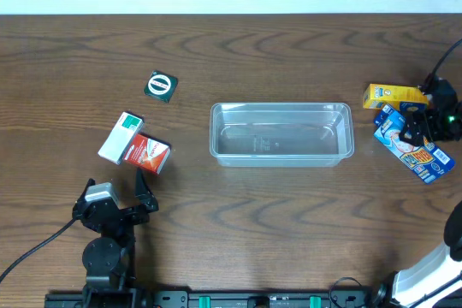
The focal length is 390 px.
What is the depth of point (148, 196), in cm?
70.0
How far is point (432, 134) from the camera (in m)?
0.745
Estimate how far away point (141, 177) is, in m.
0.729
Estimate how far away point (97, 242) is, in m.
0.597
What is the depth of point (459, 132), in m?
0.722
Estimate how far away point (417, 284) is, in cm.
61.2
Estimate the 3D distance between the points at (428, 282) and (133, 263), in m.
0.474
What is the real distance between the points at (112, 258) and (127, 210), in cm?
11.5
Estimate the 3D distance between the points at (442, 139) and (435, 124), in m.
0.031
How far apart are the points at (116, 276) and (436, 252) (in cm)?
48.9
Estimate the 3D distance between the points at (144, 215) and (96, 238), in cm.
12.2
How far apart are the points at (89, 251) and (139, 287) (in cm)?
15.1
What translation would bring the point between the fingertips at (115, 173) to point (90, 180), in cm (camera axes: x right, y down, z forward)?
-4.5, 1.4, -1.3
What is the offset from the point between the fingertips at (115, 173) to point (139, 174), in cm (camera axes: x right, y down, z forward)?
5.1, 0.2, -2.4
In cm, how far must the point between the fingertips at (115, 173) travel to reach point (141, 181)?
7.2
